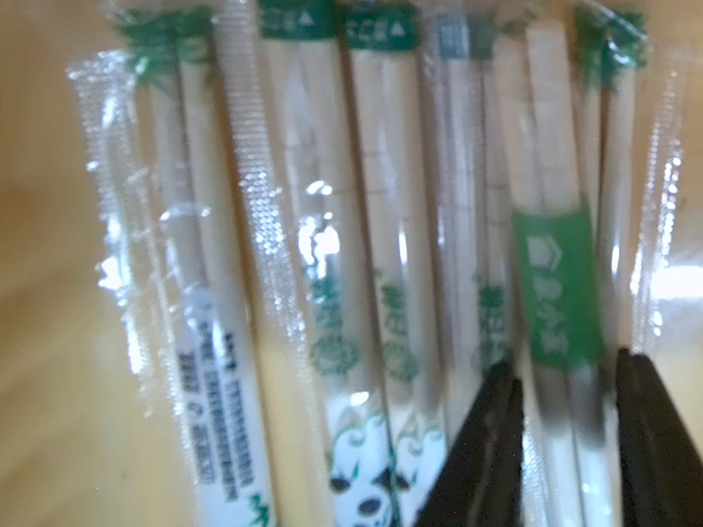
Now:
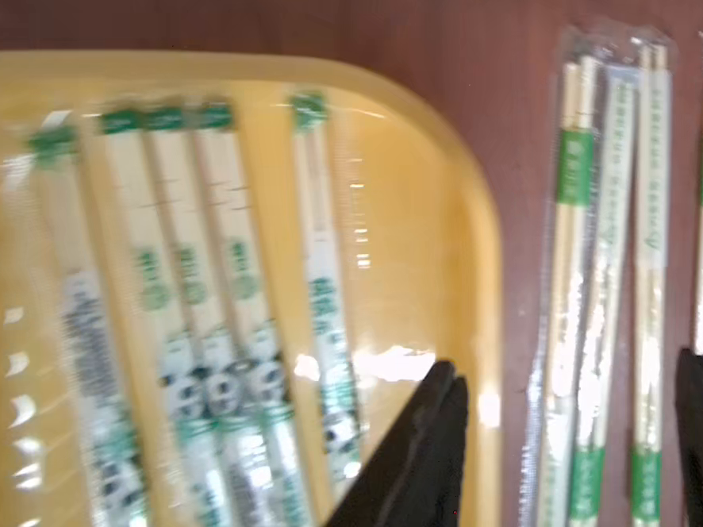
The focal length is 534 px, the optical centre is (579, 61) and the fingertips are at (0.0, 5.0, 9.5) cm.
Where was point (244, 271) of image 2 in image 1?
[489, 336]
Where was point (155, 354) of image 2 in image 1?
[325, 441]
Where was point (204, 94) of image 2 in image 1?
out of view
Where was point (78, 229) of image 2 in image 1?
[210, 213]
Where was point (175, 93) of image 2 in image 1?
out of view
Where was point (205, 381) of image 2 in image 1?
[398, 496]
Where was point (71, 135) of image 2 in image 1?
[207, 25]
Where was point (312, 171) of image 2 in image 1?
[605, 175]
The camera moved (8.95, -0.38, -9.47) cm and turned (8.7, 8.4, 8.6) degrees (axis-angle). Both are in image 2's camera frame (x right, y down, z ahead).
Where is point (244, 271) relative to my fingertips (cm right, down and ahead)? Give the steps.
Match in image 1: (489, 336)
Lens distortion: small
Without the rotation = (489, 336) rotated by (-8.7, -8.4, -8.6) degrees = (448, 478)
Shift in y = 478 − 271 = 207 px
Pixels from centre = 478 − 61 = 417 px
Depth = (focal length × move down − pixels from centre × move ahead) ÷ shift = (534 × (-0.38) − 417 × (-9.47)) ÷ 207 = (-202.92 − (-3948.99)) ÷ 207 = 3746.07 ÷ 207 = 18.1 cm
Right of the camera ≈ -11.4 cm
Down from the camera ≈ 6.7 cm
From the fingertips = (right, down, depth) − fingertips = (-11.4, 6.7, 18.1) − (0.0, 5.0, 9.5) = (-11.4, 1.7, 8.6) cm
Between the fingers? no
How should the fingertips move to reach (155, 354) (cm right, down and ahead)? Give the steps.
Match in image 1: (325, 441)
Lens distortion: small
Without the rotation = (325, 441) rotated by (-8.7, -8.4, -8.6) degrees = (257, 673)
Shift in y = 673 − 354 = 319 px
Pixels from centre = 673 − 61 = 612 px
Depth = (focal length × move down − pixels from centre × move ahead) ÷ shift = (534 × (-0.38) − 612 × (-9.47)) ÷ 319 = (-202.92 − (-5795.64)) ÷ 319 = 5592.72 ÷ 319 = 17.5 cm
Right of the camera ≈ -13.9 cm
Down from the camera ≈ 9.0 cm
From the fingertips = (right, down, depth) − fingertips = (-13.9, 9.0, 17.5) − (0.0, 5.0, 9.5) = (-13.9, 4.0, 8.0) cm
Between the fingers? no
